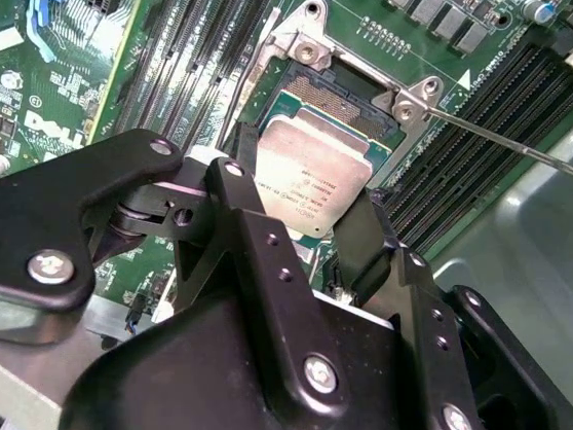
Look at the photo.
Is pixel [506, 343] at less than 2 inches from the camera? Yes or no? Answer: no
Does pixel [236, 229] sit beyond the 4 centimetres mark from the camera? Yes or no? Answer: yes
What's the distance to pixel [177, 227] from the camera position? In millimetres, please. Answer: 105 millimetres.
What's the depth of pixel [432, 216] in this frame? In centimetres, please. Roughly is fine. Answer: Approximately 20 centimetres.
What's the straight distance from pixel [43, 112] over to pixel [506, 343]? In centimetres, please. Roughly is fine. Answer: 19 centimetres or so.
